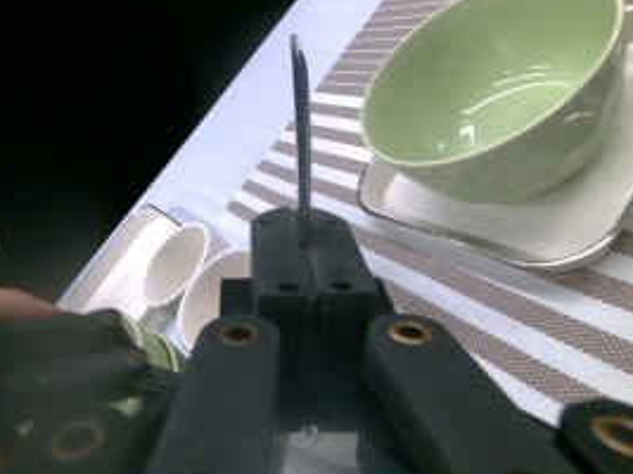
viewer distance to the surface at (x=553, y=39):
0.272 m.
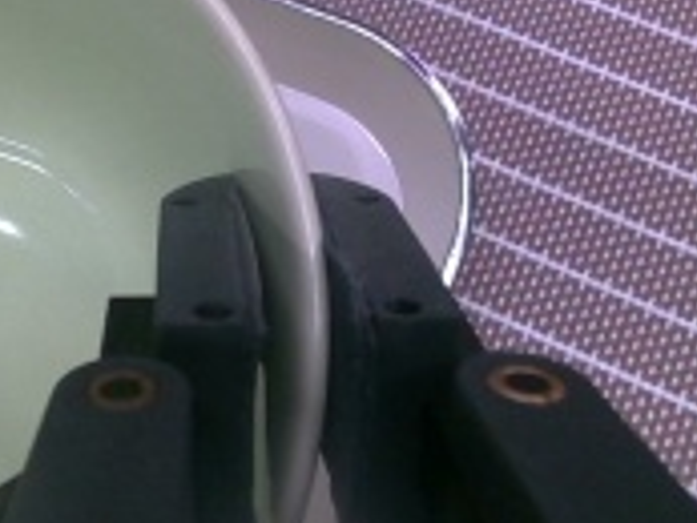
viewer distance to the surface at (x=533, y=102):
0.168 m.
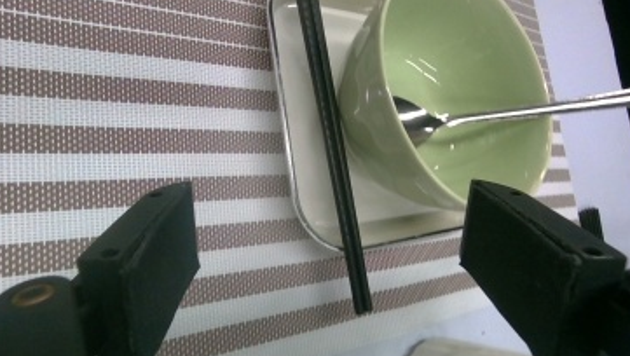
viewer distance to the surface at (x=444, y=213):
0.247 m.
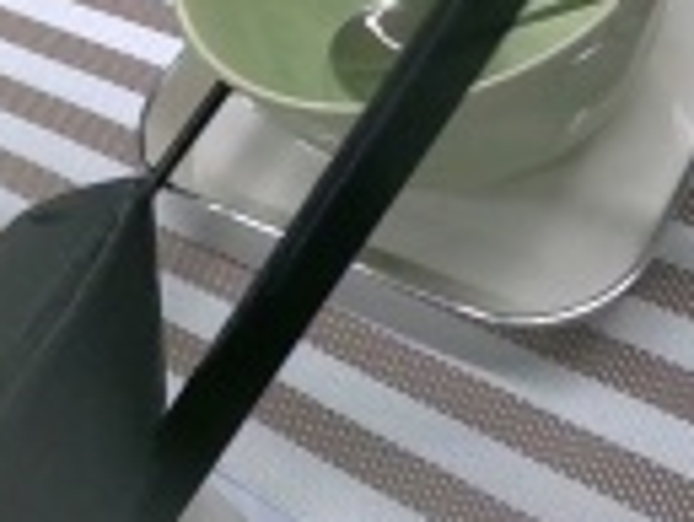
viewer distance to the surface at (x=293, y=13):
0.309 m.
